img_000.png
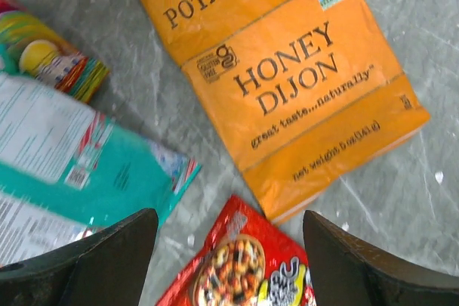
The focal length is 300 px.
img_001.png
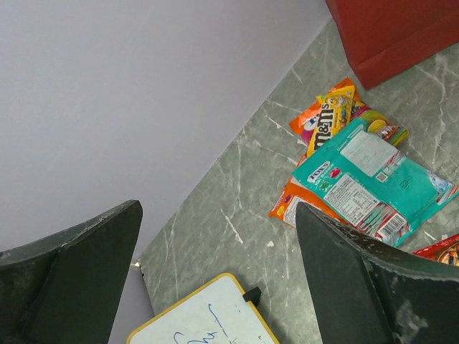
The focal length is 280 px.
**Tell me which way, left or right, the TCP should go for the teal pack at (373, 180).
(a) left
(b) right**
(b)

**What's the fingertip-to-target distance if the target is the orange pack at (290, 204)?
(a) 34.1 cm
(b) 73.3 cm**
(a)

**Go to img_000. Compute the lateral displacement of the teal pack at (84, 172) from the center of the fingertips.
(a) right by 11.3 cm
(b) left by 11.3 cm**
(b)

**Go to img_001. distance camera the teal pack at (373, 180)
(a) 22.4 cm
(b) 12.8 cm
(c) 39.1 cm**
(c)

